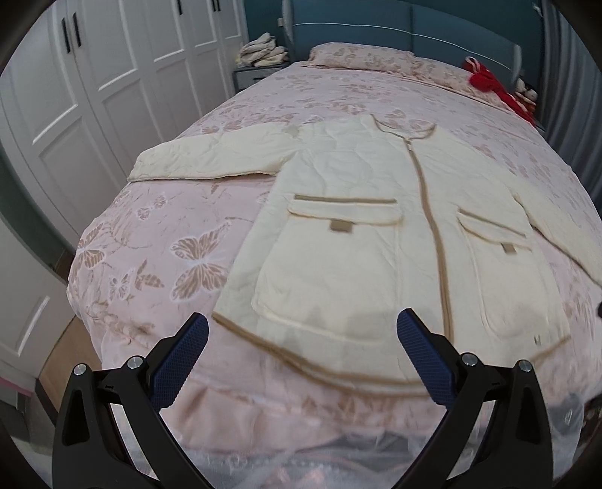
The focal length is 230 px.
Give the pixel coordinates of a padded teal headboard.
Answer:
(414,33)

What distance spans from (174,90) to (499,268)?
5.450 ft

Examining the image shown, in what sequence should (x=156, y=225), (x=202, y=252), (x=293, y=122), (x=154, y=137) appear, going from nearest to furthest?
(x=202, y=252), (x=156, y=225), (x=293, y=122), (x=154, y=137)

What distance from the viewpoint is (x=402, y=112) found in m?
0.629

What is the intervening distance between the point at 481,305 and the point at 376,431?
7.47 inches

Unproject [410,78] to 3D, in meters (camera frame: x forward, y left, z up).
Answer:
(1.012, -0.661, 1.002)

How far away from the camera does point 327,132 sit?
0.471 metres

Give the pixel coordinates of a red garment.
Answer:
[485, 80]

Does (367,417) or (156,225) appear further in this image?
(156,225)

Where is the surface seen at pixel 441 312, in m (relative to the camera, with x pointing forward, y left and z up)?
(0.217, -0.158, -0.076)

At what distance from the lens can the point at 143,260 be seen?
307 mm

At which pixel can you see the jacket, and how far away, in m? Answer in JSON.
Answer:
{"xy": [376, 244], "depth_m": 0.276}

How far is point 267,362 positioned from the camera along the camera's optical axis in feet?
0.740

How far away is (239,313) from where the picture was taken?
0.233m

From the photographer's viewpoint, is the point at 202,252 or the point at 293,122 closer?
the point at 202,252

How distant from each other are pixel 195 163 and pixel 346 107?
50.1 cm

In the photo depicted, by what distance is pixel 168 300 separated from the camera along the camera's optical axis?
26.5 cm

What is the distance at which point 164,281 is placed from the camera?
283mm

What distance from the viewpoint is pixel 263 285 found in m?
0.251

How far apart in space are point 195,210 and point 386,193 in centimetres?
32.3

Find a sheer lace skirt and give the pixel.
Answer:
(301,450)

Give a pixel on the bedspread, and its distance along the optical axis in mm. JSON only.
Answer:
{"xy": [169, 233], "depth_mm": 342}
